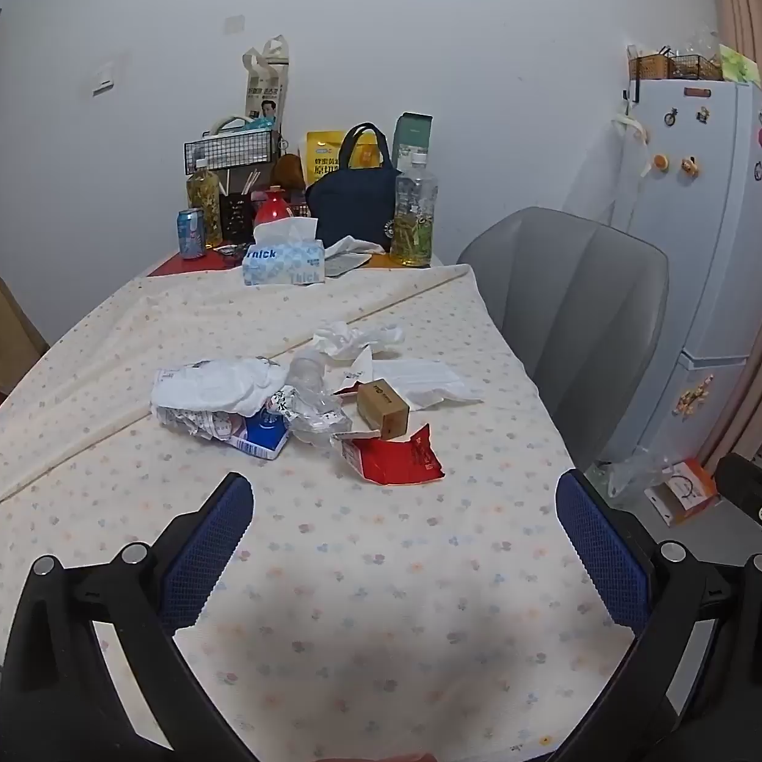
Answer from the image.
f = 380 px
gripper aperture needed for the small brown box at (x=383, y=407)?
Close to 3.7cm.
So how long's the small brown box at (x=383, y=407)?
Roughly 6.1cm.
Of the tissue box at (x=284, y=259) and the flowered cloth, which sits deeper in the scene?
The tissue box sits farther back.
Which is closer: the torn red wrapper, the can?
the torn red wrapper
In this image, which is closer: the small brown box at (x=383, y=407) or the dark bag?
Looks like the small brown box.
